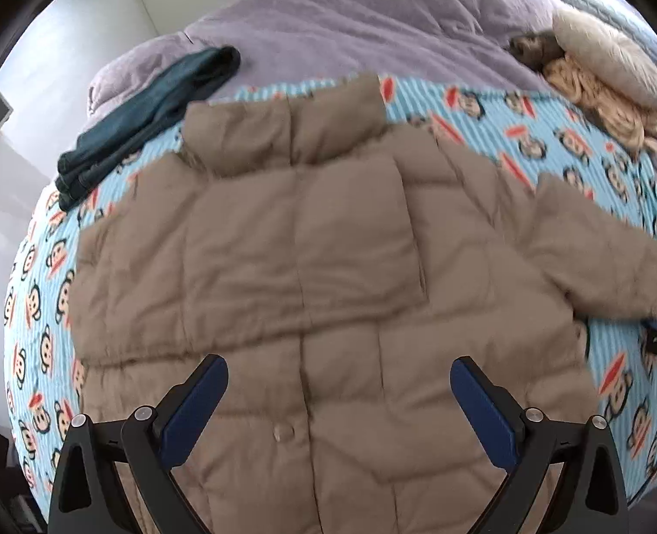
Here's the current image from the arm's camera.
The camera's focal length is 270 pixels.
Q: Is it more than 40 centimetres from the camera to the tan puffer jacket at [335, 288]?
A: No
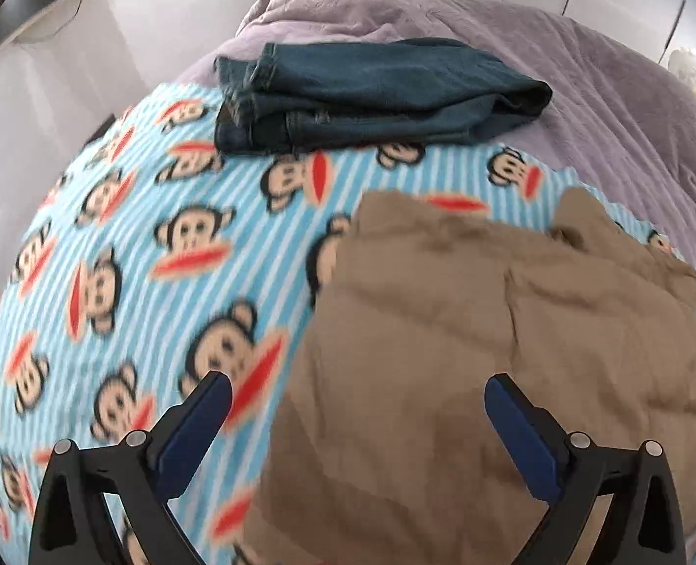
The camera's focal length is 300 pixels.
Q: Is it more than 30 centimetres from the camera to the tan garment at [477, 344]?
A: No
